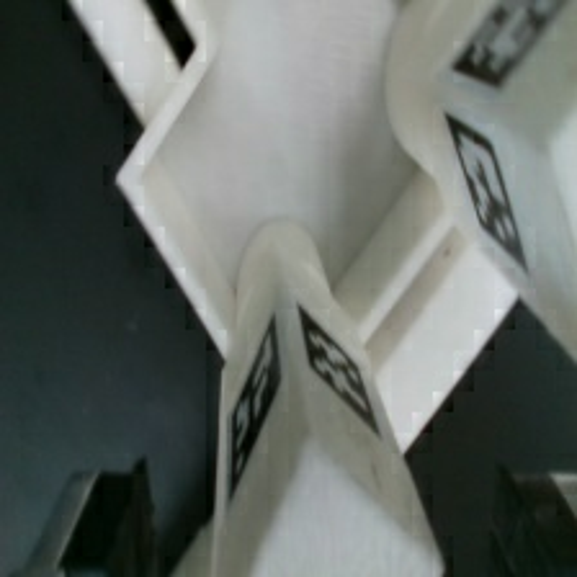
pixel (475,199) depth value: 100 mm
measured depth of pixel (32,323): 145 mm
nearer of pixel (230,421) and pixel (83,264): Pixel (230,421)
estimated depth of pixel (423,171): 145 mm
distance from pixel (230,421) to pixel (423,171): 86 mm
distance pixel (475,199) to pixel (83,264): 125 mm
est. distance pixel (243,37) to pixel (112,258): 63 mm
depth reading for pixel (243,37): 132 mm
